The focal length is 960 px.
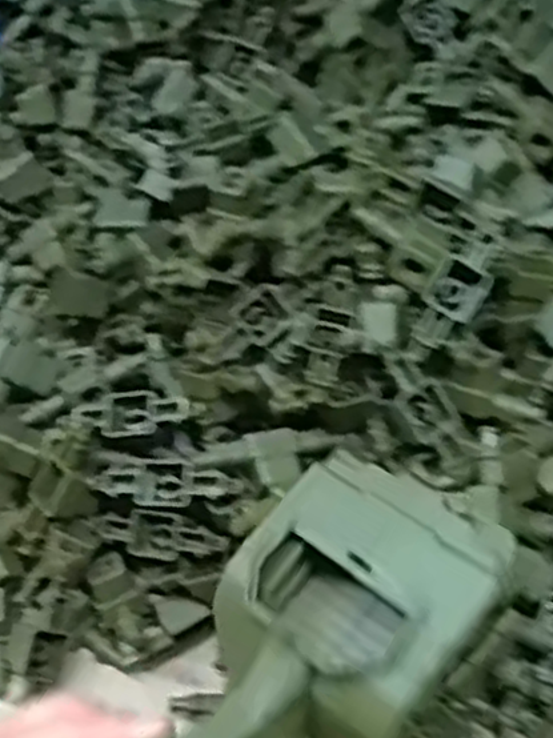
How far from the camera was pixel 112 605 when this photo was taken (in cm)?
41.9

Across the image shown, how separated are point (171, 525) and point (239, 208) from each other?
0.527 feet

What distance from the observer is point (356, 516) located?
289 millimetres

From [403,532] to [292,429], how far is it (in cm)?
15.4

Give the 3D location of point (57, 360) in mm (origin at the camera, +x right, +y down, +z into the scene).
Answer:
(-106, -2, 473)

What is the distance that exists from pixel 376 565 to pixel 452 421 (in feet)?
0.500

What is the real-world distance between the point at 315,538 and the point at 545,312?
196mm

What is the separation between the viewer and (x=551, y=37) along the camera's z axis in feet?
1.737

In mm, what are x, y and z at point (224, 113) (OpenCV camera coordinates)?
(-28, -135, 557)

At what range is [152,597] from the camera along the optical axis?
424 mm

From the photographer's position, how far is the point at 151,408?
43.9 cm

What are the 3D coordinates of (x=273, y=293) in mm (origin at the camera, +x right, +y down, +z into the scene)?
(-1, -31, 440)

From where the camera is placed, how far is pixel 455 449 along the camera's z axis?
0.408m

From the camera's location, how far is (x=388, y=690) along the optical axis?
0.253m

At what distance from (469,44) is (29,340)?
11.30 inches

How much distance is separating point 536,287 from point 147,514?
0.200 m

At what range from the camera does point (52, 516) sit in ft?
1.386

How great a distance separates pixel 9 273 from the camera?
0.561 metres
